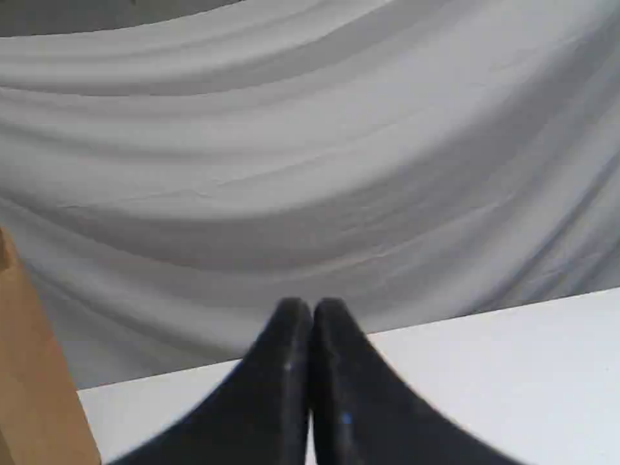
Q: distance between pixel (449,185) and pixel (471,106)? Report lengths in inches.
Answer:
It comes to 6.4 inches.
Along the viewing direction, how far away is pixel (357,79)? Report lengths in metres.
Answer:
Somewhere near 1.229 metres.
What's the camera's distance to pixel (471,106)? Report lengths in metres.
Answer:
Depth: 1.174 metres.
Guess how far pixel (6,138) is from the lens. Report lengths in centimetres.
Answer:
That's 124.7 centimetres.
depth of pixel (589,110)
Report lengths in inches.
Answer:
47.7 inches from the camera.
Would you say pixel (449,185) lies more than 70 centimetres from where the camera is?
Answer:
Yes
